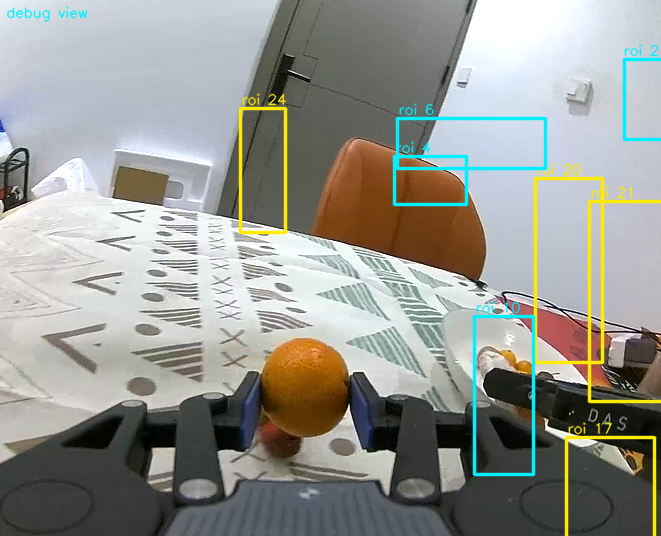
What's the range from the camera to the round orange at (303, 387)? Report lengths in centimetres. 13.1
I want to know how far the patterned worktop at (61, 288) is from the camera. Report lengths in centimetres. 24.4
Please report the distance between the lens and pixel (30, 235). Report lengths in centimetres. 29.4
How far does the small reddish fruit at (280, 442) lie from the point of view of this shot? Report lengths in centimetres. 20.0
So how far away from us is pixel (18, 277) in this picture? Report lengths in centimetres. 23.1
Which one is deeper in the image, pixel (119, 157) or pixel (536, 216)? pixel (119, 157)
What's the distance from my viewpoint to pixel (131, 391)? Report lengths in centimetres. 19.6
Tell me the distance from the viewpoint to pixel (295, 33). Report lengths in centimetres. 140.5
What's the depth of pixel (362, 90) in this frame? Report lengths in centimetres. 159.5
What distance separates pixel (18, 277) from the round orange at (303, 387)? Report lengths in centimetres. 27.4
